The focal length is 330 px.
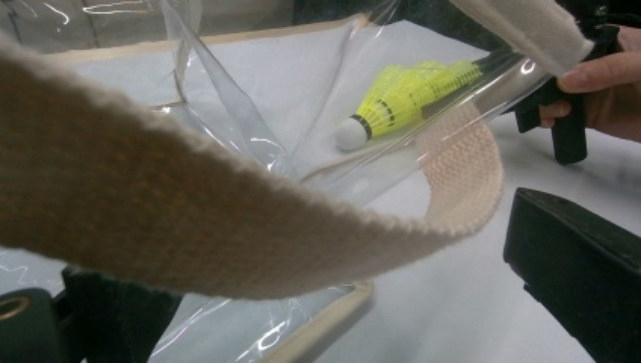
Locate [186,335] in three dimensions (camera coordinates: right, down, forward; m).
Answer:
(-0.056, 0.065, 0.137)

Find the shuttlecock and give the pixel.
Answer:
(405,94)

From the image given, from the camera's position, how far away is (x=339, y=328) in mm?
145

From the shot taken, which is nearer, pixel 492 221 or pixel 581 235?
pixel 581 235

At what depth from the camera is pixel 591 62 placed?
0.226 meters

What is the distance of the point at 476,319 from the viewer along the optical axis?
16.2cm

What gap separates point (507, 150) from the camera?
0.301m

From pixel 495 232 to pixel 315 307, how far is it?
0.442 feet

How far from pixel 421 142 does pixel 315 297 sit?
87 millimetres

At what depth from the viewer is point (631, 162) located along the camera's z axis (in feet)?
1.030

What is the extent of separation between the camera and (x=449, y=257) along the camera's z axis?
192 millimetres

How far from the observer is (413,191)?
23.7 centimetres

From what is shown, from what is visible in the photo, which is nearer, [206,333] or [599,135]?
[206,333]

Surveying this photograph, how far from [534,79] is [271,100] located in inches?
9.74

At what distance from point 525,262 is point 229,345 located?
0.378 feet

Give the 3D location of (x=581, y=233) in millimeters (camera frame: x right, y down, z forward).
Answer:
(50, 10, 62)

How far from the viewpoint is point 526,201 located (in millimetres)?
75
